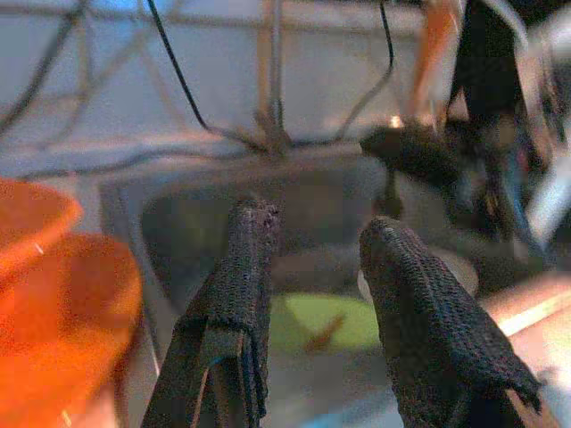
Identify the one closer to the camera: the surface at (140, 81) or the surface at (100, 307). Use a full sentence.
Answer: Comparing how far the surface at (140, 81) and the surface at (100, 307) are from the camera, the nearer is the surface at (100, 307).
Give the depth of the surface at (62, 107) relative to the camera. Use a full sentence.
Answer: From the lens, the surface at (62, 107) is about 0.470 metres away.
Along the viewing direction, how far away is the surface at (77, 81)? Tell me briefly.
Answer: The camera depth at the surface at (77, 81) is 0.463 metres.
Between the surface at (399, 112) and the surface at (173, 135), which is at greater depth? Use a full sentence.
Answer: Between the surface at (399, 112) and the surface at (173, 135), the more distant from the lens is the surface at (399, 112).
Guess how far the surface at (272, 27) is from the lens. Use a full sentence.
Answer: The z-distance from the camera to the surface at (272, 27) is 0.528 metres.
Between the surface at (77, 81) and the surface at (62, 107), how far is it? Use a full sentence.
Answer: The Euclidean distance from the surface at (62, 107) to the surface at (77, 81) measures 0.040 metres.
